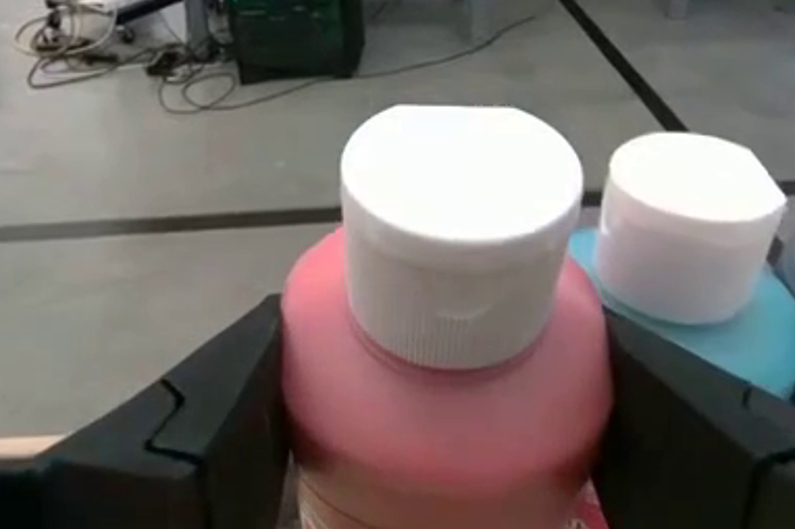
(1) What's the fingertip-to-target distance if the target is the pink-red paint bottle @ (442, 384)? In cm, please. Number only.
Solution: 2.6
